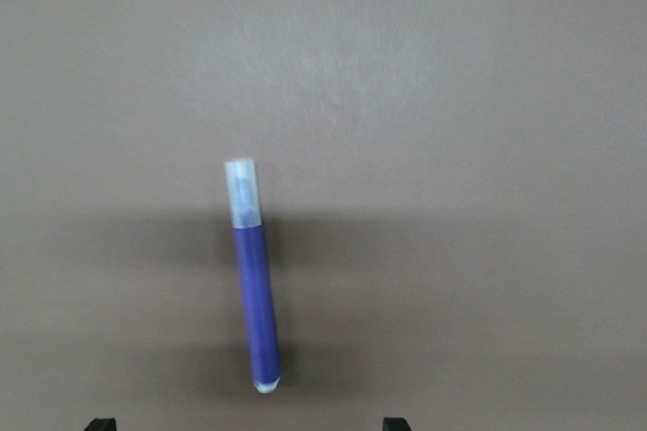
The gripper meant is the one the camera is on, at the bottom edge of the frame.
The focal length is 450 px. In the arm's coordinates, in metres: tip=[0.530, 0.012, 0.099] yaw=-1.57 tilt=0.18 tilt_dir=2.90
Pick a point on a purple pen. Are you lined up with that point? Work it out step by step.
Purple pen: at (254, 279)
Going straight down, the gripper lands at: (267, 328)
Gap right in the picture: about -0.006 m
Gap up in the picture: about 0.028 m
Picture right, in the arm's axes = (cos(yaw), sin(yaw)) = (cos(-1.57), sin(-1.57)) = (0.001, -1.000)
Picture up, in the arm's axes = (-sin(yaw), cos(yaw)) = (1.000, 0.001)
Move = gap right * picture right + gap up * picture up = -0.006 * (0.001, -1.000) + 0.028 * (1.000, 0.001) = (0.028, 0.006) m
Goal = tip + move = (0.530, 0.012) + (0.028, 0.006) = (0.558, 0.018) m
Length of the move = sqrt(0.028^2 + 0.006^2) = 0.029 m
Lined up (within 0.02 m)? 0.029 >= 0.02, so no
